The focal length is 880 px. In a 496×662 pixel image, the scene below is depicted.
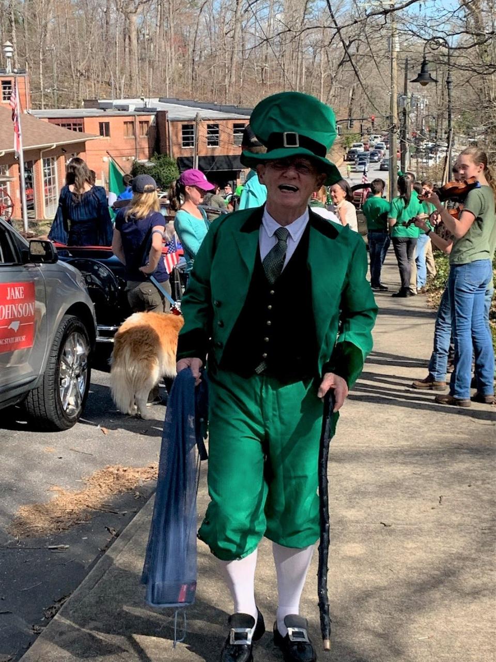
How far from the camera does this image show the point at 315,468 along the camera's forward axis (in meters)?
3.11

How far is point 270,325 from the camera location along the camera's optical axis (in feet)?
9.98

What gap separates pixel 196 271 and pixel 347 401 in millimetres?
4164

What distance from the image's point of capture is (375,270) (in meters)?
14.8

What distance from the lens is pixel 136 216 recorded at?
7328 millimetres

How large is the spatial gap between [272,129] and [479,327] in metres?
4.19

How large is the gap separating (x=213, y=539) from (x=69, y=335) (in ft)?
12.9

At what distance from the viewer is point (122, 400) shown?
275 inches

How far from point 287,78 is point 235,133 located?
42.2 m

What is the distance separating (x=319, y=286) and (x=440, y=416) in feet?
12.8

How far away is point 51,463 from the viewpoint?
19.7ft

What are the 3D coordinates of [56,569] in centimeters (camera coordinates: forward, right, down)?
(438, -95, 118)

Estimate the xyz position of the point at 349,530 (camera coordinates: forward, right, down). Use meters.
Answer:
(4.48, 0.52, 1.02)

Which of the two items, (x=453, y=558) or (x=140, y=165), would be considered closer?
(x=453, y=558)

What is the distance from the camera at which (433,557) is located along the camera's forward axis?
13.6 feet

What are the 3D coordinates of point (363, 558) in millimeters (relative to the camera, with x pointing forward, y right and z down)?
(4152, 545, 1073)

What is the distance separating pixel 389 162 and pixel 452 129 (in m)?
5.08

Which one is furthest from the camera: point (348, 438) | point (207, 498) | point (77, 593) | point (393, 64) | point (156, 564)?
point (393, 64)

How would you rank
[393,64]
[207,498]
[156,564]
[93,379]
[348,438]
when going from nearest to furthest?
[156,564] → [207,498] → [348,438] → [93,379] → [393,64]

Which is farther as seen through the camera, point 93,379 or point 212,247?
point 93,379

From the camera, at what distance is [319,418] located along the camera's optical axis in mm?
3096

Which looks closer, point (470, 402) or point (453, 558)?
point (453, 558)

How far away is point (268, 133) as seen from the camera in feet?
9.89
